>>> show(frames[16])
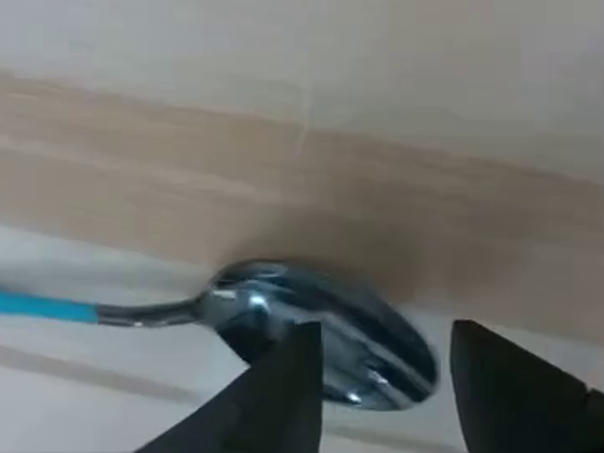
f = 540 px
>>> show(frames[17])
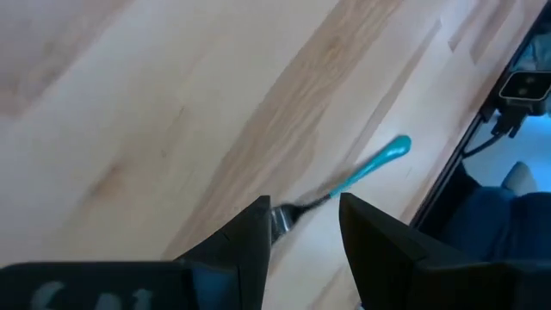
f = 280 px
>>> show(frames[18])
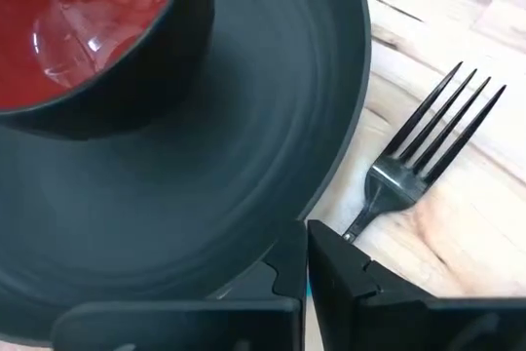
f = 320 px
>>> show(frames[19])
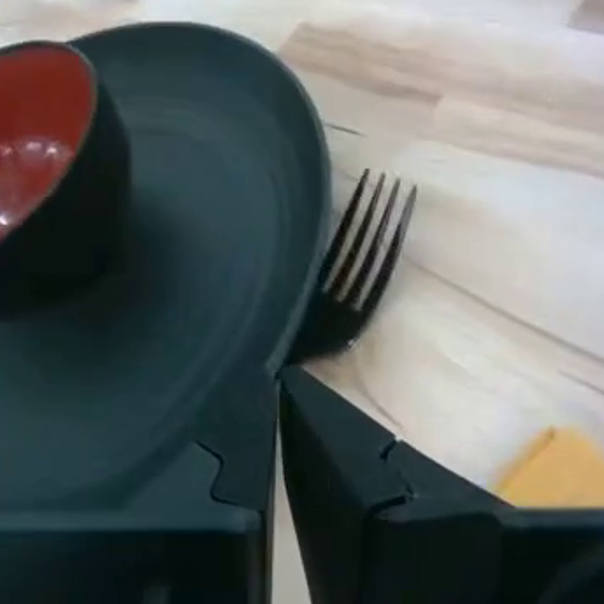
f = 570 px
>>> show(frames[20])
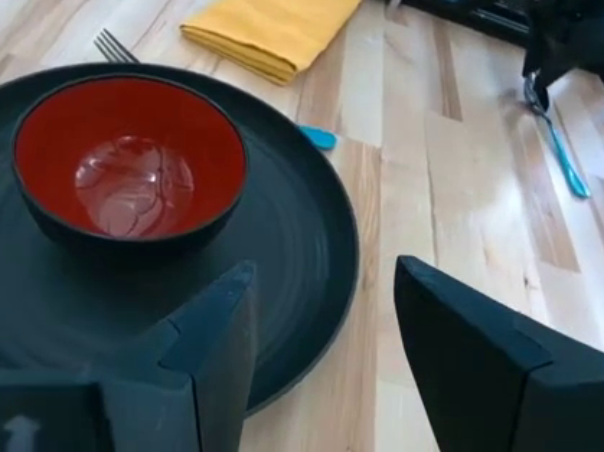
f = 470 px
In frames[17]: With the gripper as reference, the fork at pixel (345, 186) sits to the right.
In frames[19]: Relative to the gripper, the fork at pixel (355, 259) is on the right.
